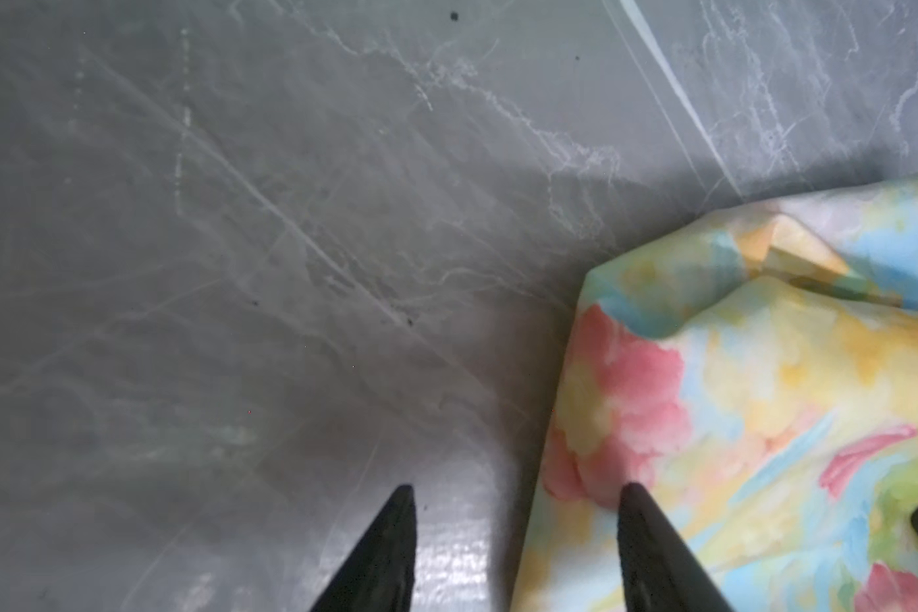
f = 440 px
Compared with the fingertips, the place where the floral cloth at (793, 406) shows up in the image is higher.
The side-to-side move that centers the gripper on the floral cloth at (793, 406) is 6.5 centimeters to the right.
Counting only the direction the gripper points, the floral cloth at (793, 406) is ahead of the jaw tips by 1.6 centimeters.
